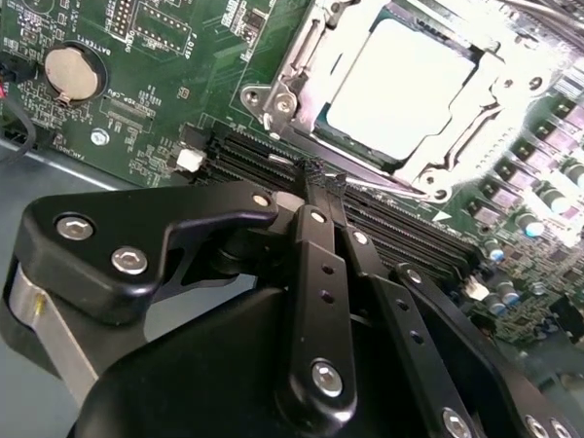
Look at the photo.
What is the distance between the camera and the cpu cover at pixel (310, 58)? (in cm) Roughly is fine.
14 cm

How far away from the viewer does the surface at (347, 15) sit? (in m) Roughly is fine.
0.13 m

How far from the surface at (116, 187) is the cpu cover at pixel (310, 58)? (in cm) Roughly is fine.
10 cm

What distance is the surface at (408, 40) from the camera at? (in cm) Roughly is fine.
13 cm

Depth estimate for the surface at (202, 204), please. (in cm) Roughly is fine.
10 cm

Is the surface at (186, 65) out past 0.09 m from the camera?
yes

